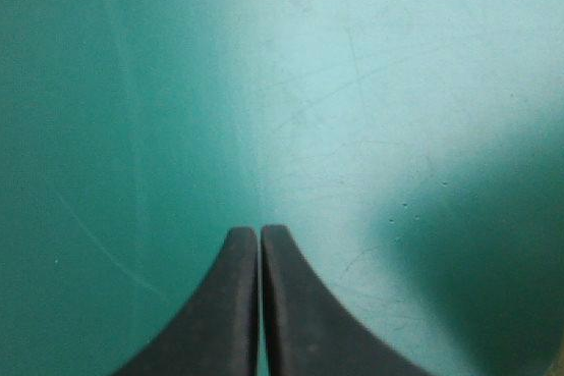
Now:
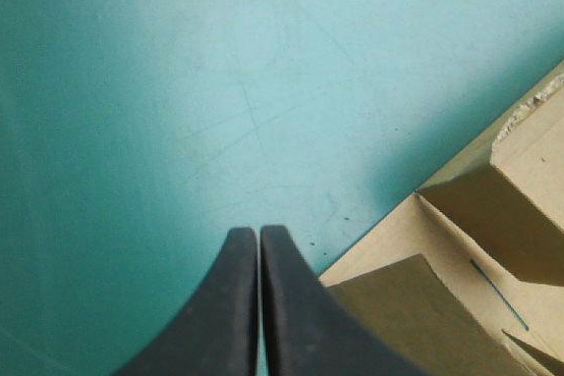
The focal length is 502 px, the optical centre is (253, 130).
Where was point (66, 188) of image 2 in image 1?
[167, 118]
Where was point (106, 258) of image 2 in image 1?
[200, 190]
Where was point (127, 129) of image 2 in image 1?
[229, 67]
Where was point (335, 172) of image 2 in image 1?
[438, 133]
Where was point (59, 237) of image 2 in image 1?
[158, 165]
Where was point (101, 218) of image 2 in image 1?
[198, 151]
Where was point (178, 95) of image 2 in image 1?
[283, 37]
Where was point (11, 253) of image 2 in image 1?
[113, 173]
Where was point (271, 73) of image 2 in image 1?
[381, 23]
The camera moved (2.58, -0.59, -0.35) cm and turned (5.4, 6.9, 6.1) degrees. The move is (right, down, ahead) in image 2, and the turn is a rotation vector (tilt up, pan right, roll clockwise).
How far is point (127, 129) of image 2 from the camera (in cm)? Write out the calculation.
In image 1: (229, 67)
Lens distortion: small
Corrected for the turn = (229, 67) rotated by (-5.4, -6.9, -6.1) degrees = (164, 120)
Parallax in x = 164 − 127 = 37 px
Pixels from centre = 164 − 253 = -89 px
Depth = (focal length × move right − pixels from centre × move ahead) / parallax = (502 × 2.58 − (-89) × (-0.35)) / 37 = (1295.16 − 31.15) / 37 = 1264.01 / 37 = 34.2 cm
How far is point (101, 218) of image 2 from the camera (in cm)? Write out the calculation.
In image 1: (198, 151)
Lens distortion: small
Corrected for the turn = (198, 151) rotated by (-5.4, -6.9, -6.1) degrees = (140, 209)
Parallax in x = 140 − 101 = 39 px
Pixels from centre = 140 − 253 = -113 px
Depth = (focal length × move right − pixels from centre × move ahead) / parallax = (502 × 2.58 − (-113) × (-0.35)) / 39 = (1295.16 − 39.55) / 39 = 1255.61 / 39 = 32.2 cm
